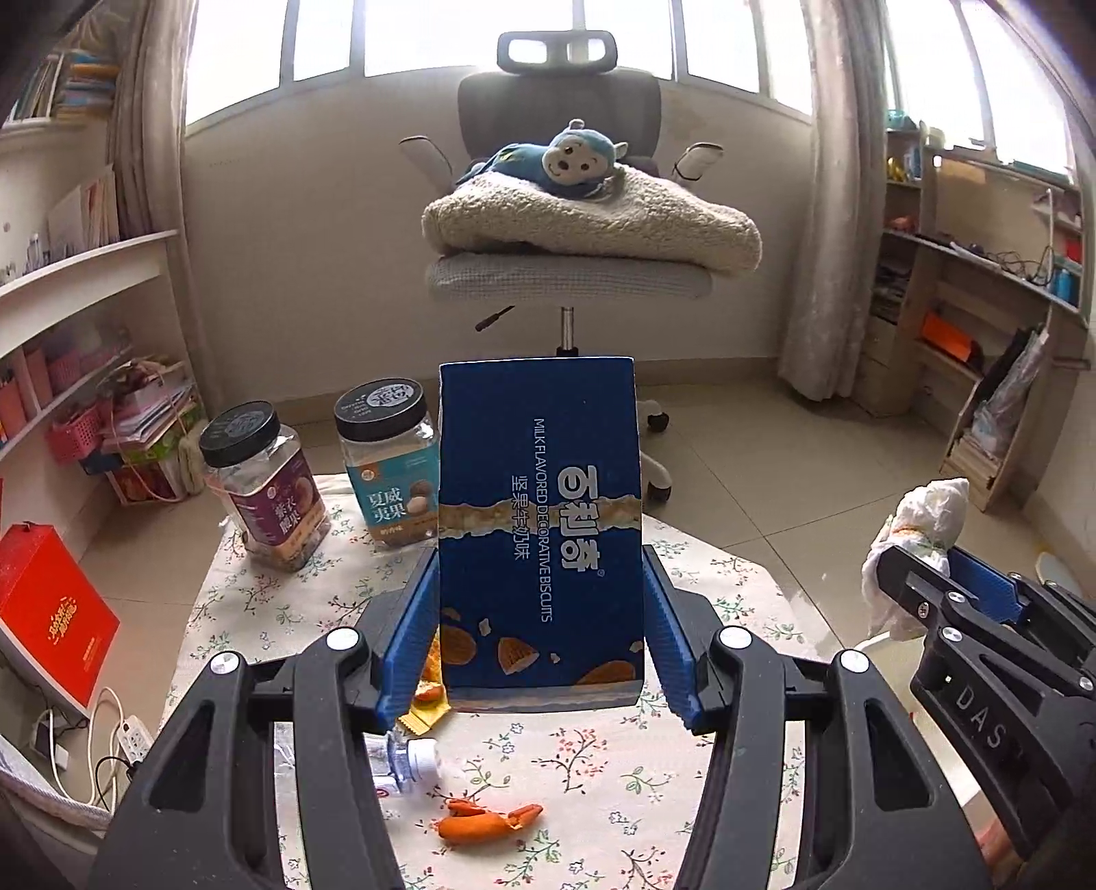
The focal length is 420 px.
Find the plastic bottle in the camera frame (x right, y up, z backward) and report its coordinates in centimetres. -8.9, -19.9, -21.6
